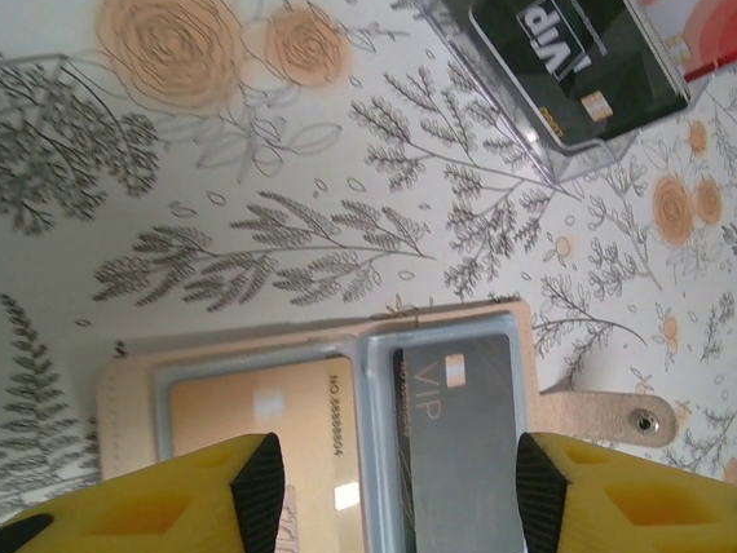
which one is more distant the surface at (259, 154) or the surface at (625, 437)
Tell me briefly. My answer is the surface at (625, 437).
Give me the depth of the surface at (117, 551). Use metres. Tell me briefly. Its depth is about 0.058 metres.
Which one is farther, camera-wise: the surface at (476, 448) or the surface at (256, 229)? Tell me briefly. The surface at (476, 448).
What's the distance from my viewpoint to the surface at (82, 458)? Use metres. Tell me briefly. Around 0.132 metres.
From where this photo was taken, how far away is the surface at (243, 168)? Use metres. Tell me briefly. It's 0.156 metres away.
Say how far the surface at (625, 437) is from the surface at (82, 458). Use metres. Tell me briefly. Roughly 0.184 metres in a straight line.
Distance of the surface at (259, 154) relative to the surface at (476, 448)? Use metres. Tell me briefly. I'd say 0.127 metres.
